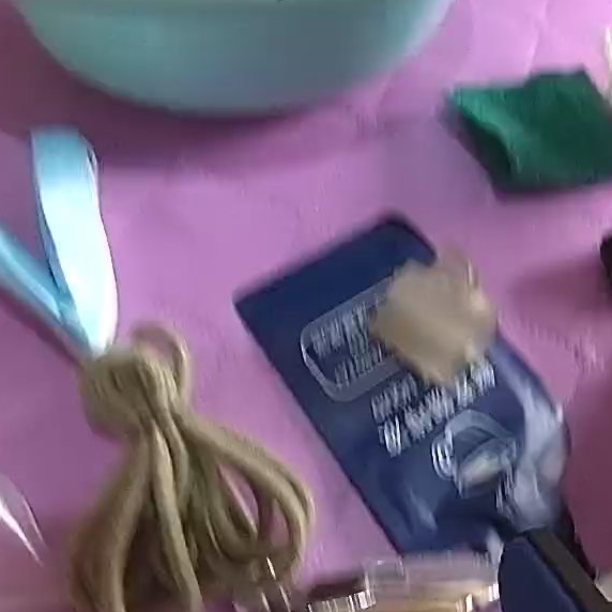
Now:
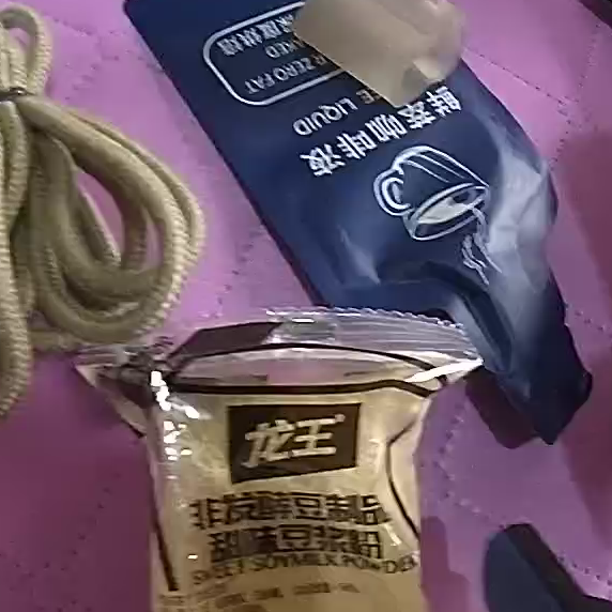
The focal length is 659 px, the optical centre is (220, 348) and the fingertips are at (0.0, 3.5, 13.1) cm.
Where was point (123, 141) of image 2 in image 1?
[256, 449]
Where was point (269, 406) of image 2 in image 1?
out of view
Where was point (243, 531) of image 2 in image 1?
out of view
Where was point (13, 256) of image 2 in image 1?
[186, 536]
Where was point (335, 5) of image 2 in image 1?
[399, 311]
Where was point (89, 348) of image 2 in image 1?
[240, 595]
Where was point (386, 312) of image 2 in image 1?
[441, 554]
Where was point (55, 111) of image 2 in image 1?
[205, 427]
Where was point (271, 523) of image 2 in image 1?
out of view
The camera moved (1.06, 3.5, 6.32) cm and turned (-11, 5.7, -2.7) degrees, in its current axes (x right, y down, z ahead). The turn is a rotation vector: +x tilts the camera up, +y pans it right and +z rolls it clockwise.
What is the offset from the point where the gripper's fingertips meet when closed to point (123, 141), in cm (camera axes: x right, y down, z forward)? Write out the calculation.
In image 1: (256, 449)
Lens distortion: small
Corrected for the turn = (256, 449) rotated by (11, -5.7, 2.7) degrees = (188, 322)
Shift in y = 322 - 141 = 181 px
Pixels from centre = 322 - 348 = -26 px
Depth = (focal length * move down - pixels from centre * move ahead) / shift = (659 * 3.5 - (-26) * 6.32) / 181 = (2306.5 - (-164.32)) / 181 = 2470.82 / 181 = 13.7 cm
Right of the camera: about -2.1 cm
Down from the camera: about -4.5 cm
From the fingertips = (right, down, depth) - fingertips = (-2.1, -4.5, 13.7) - (0.0, 3.5, 13.1) = (-2.1, -8.0, 0.6) cm
Between the fingers? no
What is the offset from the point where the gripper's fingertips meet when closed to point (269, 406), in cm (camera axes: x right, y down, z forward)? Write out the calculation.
In image 1: out of view, so can't triangulate
Estimated depth: about 11.6 cm
Right of the camera = (x - centre x) * depth / focal length = (269 - 220) * 11.6 / 659 = 0.9 cm
Down from the camera = (y - centre y) * depth / focal length = (406 - 348) * 11.6 / 659 = 1.0 cm
From the fingertips = (right, down, depth) - fingertips = (0.9, 1.0, 11.6) - (0.0, 3.5, 13.1) = (0.9, -2.5, -1.5) cm
Between the fingers? no
